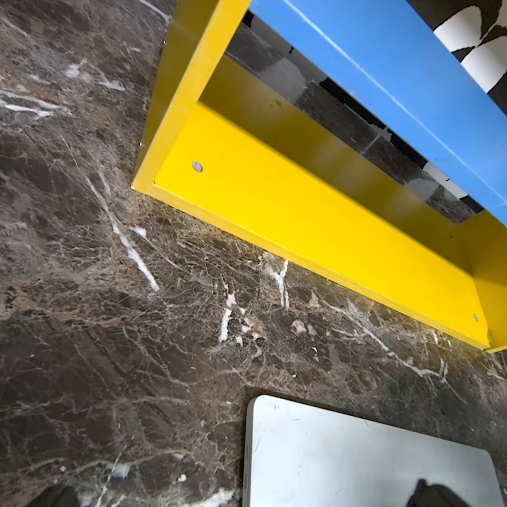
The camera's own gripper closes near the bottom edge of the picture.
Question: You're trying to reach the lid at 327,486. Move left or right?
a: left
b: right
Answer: b: right

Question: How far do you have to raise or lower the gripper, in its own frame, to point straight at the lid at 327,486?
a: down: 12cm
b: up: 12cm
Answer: a: down: 12cm

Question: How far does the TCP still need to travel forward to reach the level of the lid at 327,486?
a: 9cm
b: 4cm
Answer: a: 9cm

